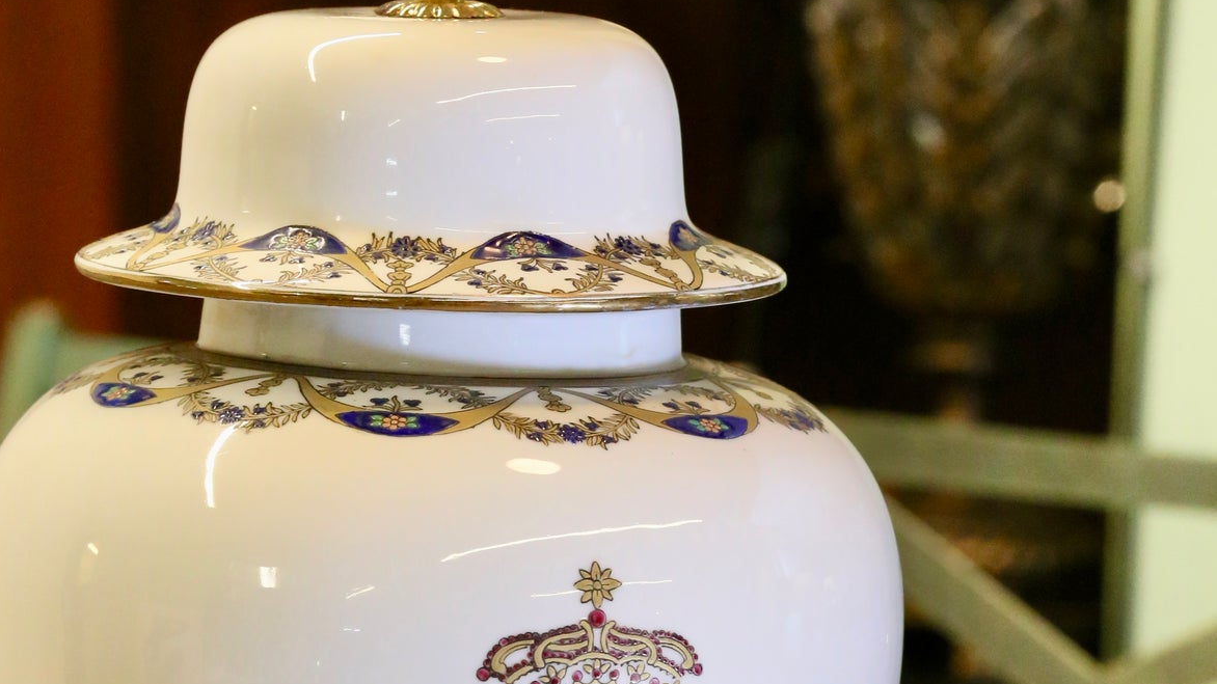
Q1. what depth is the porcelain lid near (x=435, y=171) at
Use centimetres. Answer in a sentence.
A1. The distance between the lens and the porcelain lid near (x=435, y=171) is 124.0cm.

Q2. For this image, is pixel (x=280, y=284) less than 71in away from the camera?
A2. yes

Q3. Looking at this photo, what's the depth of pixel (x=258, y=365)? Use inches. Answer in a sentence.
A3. The range from the camera to pixel (x=258, y=365) is 49.3in.

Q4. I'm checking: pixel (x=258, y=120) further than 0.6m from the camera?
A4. yes

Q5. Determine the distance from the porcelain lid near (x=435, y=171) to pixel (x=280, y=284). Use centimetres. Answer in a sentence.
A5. The porcelain lid near (x=435, y=171) and pixel (x=280, y=284) sit about 5.6cm from each other.

